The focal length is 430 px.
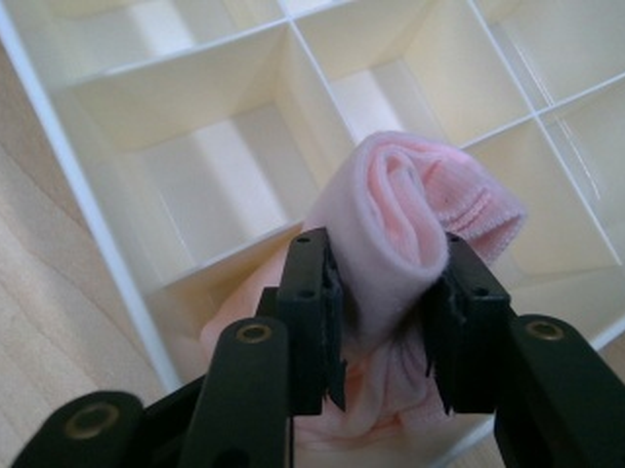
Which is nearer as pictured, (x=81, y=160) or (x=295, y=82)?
(x=81, y=160)

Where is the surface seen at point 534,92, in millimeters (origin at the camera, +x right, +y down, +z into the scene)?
(104, -66, 192)

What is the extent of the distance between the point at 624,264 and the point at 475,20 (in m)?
0.10

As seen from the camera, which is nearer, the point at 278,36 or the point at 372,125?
the point at 278,36

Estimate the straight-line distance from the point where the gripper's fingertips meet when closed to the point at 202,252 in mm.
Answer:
70

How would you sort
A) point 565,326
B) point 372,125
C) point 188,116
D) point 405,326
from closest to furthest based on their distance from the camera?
1. point 565,326
2. point 405,326
3. point 188,116
4. point 372,125

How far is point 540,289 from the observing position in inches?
5.99

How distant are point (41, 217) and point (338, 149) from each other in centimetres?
10.4

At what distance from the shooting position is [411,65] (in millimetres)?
182

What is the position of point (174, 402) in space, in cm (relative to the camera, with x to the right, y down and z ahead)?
(-2.1, 2.6, 6.6)

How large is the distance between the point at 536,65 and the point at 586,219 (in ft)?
0.31

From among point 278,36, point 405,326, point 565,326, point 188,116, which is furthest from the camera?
point 188,116

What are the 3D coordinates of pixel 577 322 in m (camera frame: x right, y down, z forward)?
(0.069, 0.023, 0.106)

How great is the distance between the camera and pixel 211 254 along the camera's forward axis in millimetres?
155

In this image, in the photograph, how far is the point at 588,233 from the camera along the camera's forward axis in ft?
0.44

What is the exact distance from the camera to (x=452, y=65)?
6.31 inches

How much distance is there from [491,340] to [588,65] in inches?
6.23

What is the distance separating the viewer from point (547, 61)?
0.18 metres

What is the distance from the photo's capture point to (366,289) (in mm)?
87

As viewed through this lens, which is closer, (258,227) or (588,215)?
(588,215)

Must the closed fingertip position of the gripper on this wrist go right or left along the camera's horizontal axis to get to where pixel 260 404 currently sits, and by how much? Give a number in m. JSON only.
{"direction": "left", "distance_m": 0.023}

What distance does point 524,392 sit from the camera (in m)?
0.06

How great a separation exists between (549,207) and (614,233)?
0.184 ft

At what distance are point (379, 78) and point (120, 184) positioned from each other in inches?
4.43

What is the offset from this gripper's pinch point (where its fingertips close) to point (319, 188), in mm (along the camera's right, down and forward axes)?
(-13, -27, 55)

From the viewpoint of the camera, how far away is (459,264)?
0.08 meters

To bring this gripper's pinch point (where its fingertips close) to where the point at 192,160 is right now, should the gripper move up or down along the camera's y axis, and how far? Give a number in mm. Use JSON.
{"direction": "up", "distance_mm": 36}
